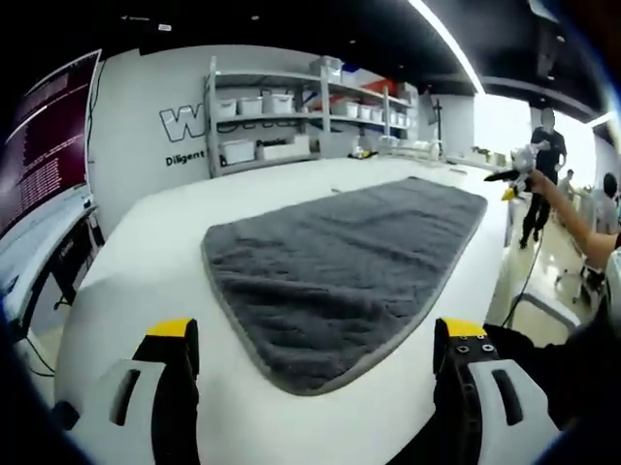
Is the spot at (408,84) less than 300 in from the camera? yes
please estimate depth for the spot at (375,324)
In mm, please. The depth is 144 mm.
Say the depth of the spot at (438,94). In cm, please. 411.1 cm.
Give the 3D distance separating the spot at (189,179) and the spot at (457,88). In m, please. My estimate is 6.320 m.
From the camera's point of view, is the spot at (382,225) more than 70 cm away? no
